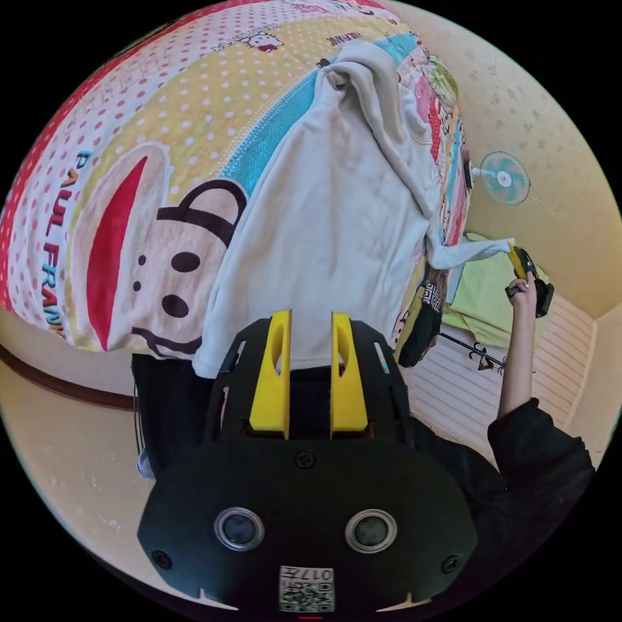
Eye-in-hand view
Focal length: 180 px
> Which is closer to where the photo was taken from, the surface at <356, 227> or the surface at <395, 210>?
The surface at <356, 227>
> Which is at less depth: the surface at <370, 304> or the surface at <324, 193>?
The surface at <324, 193>
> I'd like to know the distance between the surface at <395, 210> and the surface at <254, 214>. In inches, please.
11.4 inches
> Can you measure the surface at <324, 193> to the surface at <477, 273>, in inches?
72.7 inches
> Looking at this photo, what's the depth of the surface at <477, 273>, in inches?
49.4 inches
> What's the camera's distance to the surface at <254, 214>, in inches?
5.6 inches
